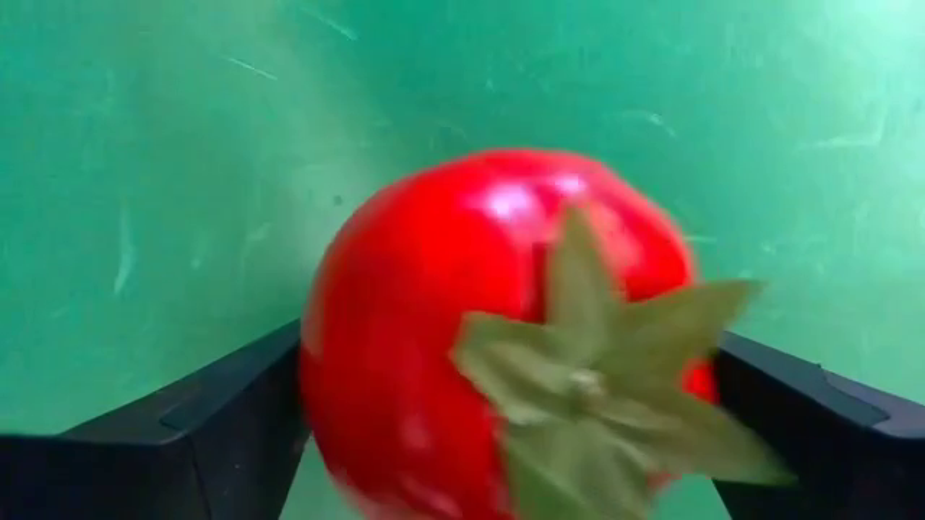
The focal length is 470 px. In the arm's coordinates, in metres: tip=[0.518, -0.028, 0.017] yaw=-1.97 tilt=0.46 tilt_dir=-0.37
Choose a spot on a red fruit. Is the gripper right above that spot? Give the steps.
Red fruit: at (435, 254)
Where the gripper would land: (506, 341)
Offset right in the image ≈ -0.013 m
Offset up in the image ≈ 0.016 m
Image right, in the arm's axes = (cos(yaw), sin(yaw)) = (cos(-1.97), sin(-1.97)) = (-0.389, -0.921)
Image up, in the arm's axes = (-sin(yaw), cos(yaw)) = (0.921, -0.389)
Move = offset right × image right + offset up × image up = -0.013 × (-0.389, -0.921) + 0.016 × (0.921, -0.389) = (0.020, 0.006) m
Goal = tip + move = (0.518, -0.028) + (0.020, 0.006) = (0.538, -0.022) m
Distance to move = √(0.020² + 0.006²) = 0.021 m
Lined up (within 0.02 m)? 0.021 ≥ 0.02, so no
